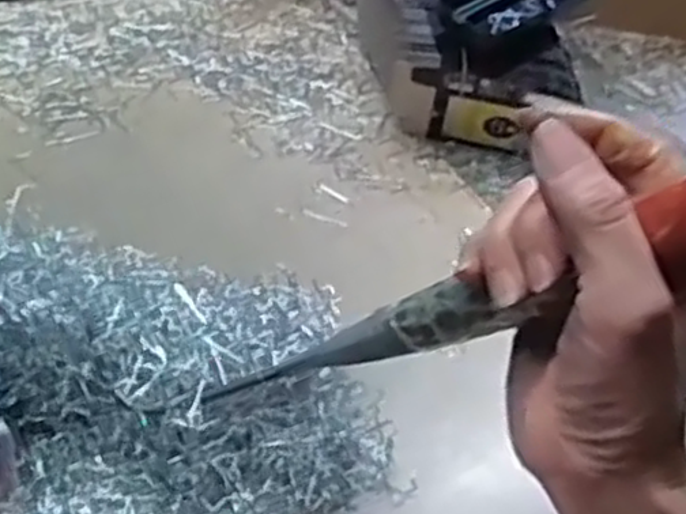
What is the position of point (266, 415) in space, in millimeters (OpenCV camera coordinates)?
(-40, 82, 497)

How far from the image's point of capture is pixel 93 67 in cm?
70.6

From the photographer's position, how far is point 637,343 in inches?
11.27

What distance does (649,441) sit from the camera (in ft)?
0.98

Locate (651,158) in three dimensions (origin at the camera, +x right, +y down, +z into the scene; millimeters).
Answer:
(93, -30, 308)

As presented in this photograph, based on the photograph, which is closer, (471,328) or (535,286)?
(535,286)

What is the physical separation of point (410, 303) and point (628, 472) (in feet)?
0.34

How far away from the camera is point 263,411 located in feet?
1.63

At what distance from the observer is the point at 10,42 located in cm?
71.5

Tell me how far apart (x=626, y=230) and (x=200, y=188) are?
40.3 cm

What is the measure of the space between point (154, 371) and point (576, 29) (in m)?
0.51

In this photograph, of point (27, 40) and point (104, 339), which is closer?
point (104, 339)

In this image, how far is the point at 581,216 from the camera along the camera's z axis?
11.29 inches

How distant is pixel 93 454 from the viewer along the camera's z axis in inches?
18.96

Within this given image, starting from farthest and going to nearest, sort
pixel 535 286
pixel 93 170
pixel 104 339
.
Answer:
pixel 93 170
pixel 104 339
pixel 535 286

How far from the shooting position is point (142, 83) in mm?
702

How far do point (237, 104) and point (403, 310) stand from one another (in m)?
0.37

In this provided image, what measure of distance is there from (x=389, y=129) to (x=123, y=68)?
19.9 centimetres

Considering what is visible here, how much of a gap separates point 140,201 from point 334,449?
0.23 meters

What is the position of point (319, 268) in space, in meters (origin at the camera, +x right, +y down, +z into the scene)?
(-0.016, 0.008, 0.612)

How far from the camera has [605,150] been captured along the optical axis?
0.31 meters

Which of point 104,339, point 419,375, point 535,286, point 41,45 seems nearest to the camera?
point 535,286

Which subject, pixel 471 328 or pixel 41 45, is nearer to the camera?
pixel 471 328
